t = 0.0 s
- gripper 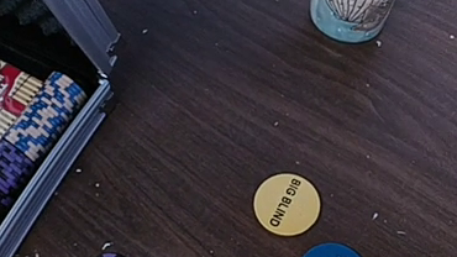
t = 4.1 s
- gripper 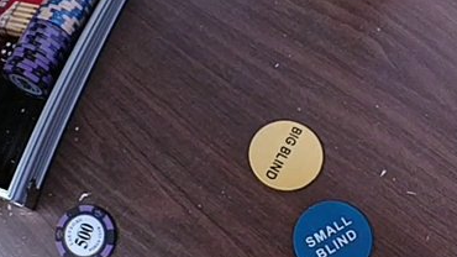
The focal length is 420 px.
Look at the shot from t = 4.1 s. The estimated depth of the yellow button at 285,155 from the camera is 26.7 cm.
